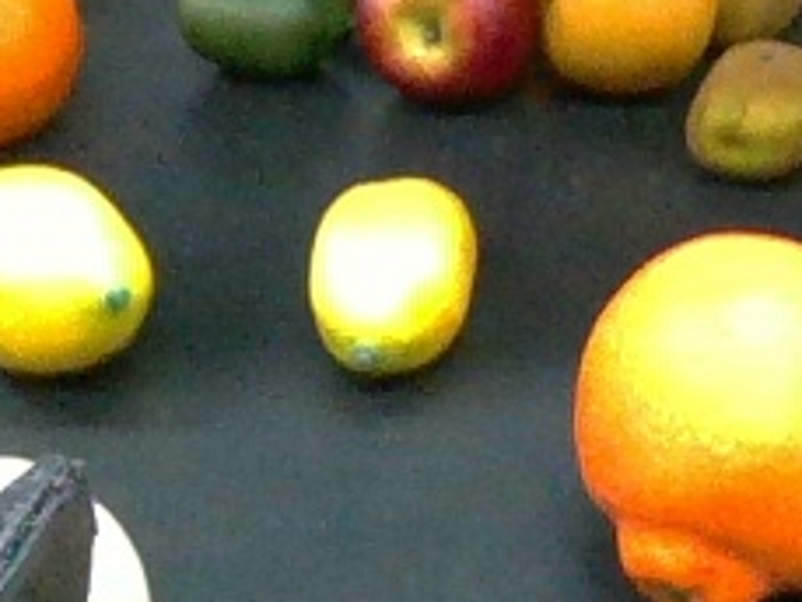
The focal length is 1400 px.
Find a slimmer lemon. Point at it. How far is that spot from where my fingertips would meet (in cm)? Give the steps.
Where the fingertips would meet: at (645, 516), depth ≈ 10.0 cm
Slimmer lemon: at (393, 271), depth ≈ 47.4 cm
Forward = object depth − fingertip depth = 47.4 − 10.0 = 37.4 cm
Right of the fingertips ≈ -5.6 cm
Down from the fingertips ≈ 0.1 cm
Total distance = √(forward² + right² + down²) = √(37.4² + (-5.6)² + 0.1²) = 37.8 cm
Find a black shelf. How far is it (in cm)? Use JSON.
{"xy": [464, 537], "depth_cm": 41.6}
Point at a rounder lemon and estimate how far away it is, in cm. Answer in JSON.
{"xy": [33, 271], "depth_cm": 45.3}
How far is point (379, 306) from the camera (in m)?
0.466
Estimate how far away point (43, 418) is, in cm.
46.5
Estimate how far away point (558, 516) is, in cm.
42.1
